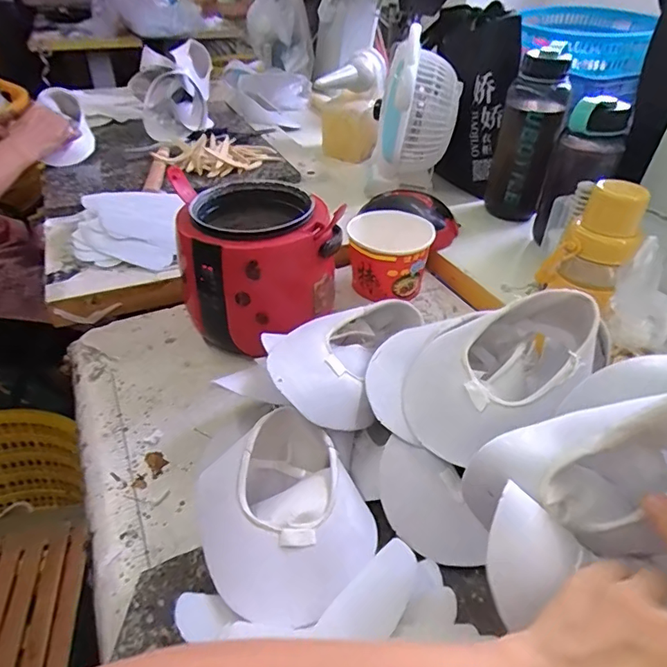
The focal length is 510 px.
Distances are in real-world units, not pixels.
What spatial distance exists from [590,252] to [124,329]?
579mm

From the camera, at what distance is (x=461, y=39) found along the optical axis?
993 mm

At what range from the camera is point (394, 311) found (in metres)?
0.554

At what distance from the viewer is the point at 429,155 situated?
985 mm

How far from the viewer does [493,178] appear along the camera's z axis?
0.884 meters

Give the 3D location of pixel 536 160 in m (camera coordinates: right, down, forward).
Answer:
(0.328, -0.280, 0.821)

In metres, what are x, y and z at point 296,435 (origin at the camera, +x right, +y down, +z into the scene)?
(-0.034, 0.094, 0.467)

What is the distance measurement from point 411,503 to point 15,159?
910 millimetres

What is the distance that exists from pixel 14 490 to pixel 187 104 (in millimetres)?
1029

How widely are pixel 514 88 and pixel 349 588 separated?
78.3 cm

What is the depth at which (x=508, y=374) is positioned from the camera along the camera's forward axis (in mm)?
425

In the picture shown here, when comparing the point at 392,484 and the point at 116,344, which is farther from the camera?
the point at 116,344

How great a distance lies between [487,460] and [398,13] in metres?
1.323

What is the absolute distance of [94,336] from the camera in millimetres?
655

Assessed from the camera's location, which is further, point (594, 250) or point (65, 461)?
point (65, 461)

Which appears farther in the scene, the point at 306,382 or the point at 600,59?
the point at 600,59

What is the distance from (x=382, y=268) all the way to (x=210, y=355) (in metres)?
0.253

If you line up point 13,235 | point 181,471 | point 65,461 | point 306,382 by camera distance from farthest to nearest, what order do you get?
point 65,461 → point 13,235 → point 181,471 → point 306,382

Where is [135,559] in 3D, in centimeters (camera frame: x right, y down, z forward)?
(-16.3, 18.6, 41.8)

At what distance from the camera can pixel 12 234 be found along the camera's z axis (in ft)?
3.527

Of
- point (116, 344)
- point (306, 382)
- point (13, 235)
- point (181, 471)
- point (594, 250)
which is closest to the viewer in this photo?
point (306, 382)

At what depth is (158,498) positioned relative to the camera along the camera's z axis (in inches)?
18.29

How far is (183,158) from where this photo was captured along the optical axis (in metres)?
0.993
